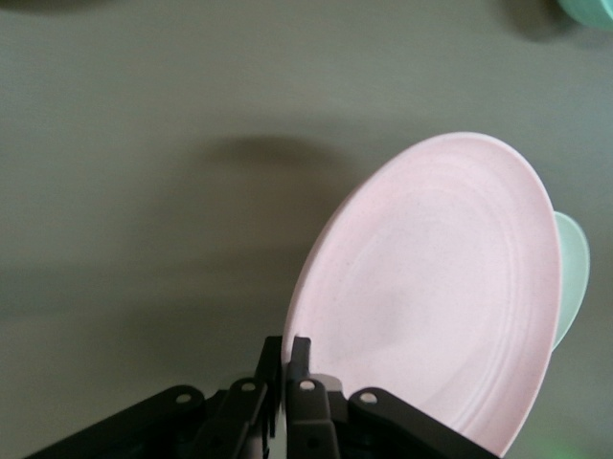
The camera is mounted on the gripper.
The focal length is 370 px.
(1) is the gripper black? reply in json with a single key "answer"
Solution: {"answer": "yes"}
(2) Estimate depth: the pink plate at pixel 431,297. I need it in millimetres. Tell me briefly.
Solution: Maybe 206 mm.
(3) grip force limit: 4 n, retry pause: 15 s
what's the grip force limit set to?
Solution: 4 n
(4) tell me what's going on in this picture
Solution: a black gripper has its jaws at the edge of a pale pink plate, which looks tilted above a plain grey surface. a mint green item pokes out from behind it, and another bit of mint green shows in the top right corner. soft shadows fall across the surface on the left.
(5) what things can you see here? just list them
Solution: pink plate, two partly visible mint green items, black gripper
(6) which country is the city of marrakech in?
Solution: morocco
